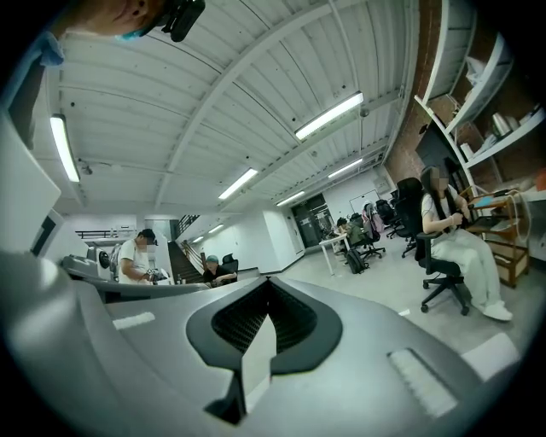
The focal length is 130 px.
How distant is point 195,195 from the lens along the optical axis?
3.237 m

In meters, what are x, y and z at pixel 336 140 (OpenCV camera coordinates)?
(1.606, -1.813, 2.739)

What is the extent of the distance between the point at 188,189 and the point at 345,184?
5375 millimetres

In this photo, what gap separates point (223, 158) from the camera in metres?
2.347

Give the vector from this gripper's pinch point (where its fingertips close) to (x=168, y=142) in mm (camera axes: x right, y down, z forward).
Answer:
(-1582, -1147, 1420)

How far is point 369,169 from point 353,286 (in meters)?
4.671

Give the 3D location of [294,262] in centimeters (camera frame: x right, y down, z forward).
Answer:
(94.3, 197.5, 500.4)

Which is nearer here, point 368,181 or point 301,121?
point 301,121

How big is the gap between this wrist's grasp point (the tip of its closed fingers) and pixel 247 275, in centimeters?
500.9

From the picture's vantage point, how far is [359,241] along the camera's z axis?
2.451 meters

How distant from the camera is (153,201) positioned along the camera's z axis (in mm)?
2675

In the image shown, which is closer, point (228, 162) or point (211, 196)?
point (228, 162)

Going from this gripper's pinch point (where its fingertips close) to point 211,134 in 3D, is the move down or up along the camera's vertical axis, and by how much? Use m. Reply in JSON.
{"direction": "up", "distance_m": 1.299}

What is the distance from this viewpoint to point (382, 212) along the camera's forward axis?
3378mm

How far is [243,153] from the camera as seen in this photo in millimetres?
2394

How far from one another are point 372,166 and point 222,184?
5355mm

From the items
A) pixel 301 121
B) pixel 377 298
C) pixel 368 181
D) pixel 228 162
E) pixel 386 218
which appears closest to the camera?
pixel 377 298

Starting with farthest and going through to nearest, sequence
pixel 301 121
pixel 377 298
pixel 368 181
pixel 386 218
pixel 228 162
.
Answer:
pixel 368 181 → pixel 386 218 → pixel 228 162 → pixel 301 121 → pixel 377 298

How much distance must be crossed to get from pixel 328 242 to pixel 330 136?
7.177ft

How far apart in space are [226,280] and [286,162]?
2652 millimetres

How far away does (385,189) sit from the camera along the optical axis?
389.0 cm

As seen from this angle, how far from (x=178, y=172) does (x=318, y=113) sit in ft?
9.485

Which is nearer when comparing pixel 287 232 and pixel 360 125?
pixel 360 125

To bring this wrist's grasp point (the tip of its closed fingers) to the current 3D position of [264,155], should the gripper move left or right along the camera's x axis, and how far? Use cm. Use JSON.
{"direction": "left", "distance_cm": 13.6}

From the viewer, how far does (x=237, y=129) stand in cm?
182.2

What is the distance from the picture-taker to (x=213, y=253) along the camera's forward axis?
19.712 ft

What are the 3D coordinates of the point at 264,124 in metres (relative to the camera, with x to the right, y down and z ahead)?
(-0.122, -1.476, 1.876)
